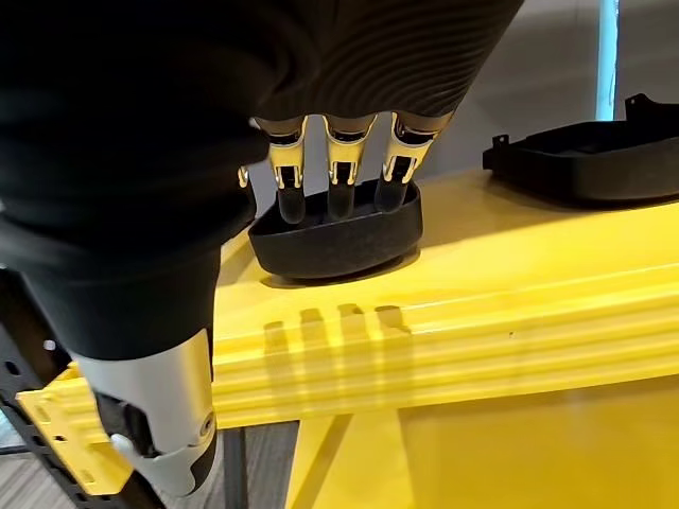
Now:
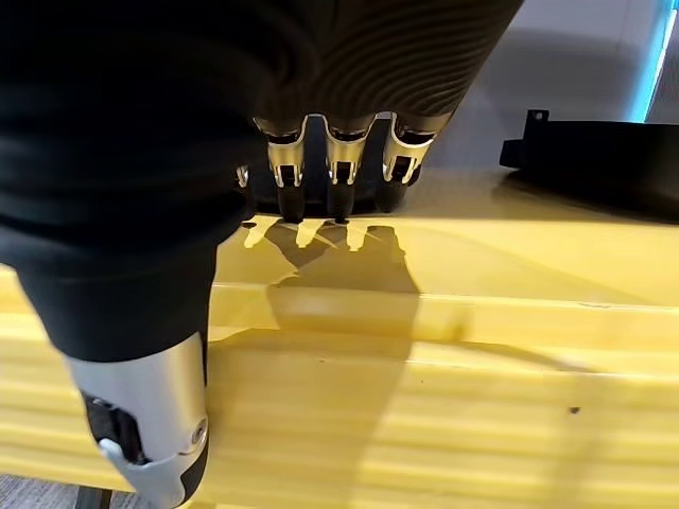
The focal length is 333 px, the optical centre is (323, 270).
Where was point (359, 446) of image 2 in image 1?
[426, 371]
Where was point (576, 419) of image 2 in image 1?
[514, 338]
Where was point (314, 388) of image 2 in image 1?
[402, 349]
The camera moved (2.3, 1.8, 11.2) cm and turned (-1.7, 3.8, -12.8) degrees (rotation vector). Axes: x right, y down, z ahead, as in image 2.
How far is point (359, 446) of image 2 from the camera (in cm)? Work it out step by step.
Same point in image 1: (426, 371)
Lens distortion: small
Without the rotation = (426, 371) rotated by (1.7, -3.8, 12.8) degrees = (379, 376)
Disparity in y = 376 - 446 = -70 px
Pixels from centre = 376 - 270 = 106 px
Depth = (focal length · move down - pixels from centre · move ahead) / disparity = (333 · 1.8 - 106 · 11.2) / (-70) = (599.4 - 1187.2) / (-70) = -587.8 / (-70) = 8.4 cm
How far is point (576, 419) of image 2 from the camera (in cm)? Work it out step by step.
Same point in image 1: (514, 338)
Lens distortion: small
Without the rotation = (514, 338) rotated by (1.7, -3.8, 12.8) degrees = (467, 362)
Disparity in x = 467 - 576 = -109 px
Pixels from centre = 467 - 323 = 144 px
Depth = (focal length · move right - pixels from centre · move ahead) / disparity = (333 · 2.3 - 144 · 11.2) / (-109) = (765.9 - 1612.8) / (-109) = -846.9 / (-109) = 7.8 cm
